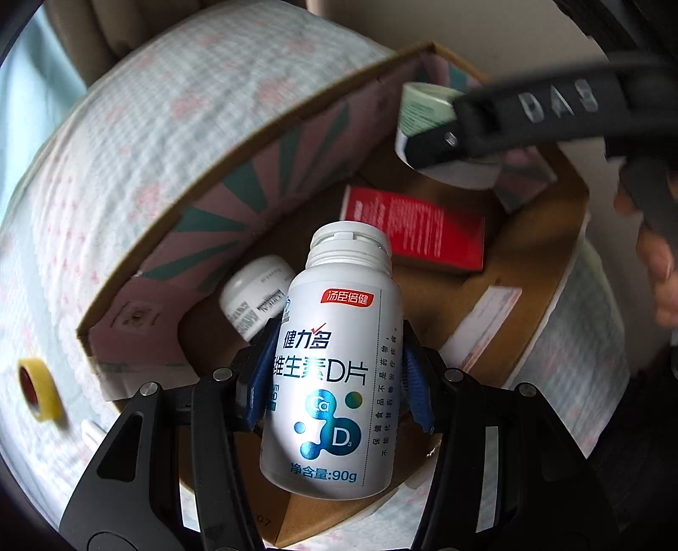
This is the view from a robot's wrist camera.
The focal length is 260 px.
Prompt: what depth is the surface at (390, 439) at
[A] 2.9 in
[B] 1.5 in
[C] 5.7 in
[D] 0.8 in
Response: A

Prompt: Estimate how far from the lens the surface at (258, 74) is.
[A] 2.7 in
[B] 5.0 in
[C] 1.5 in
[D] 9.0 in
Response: D

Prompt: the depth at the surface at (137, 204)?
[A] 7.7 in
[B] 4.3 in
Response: A

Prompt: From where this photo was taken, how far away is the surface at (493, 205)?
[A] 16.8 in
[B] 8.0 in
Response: B

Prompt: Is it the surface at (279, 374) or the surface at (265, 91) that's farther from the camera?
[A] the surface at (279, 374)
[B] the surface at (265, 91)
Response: B

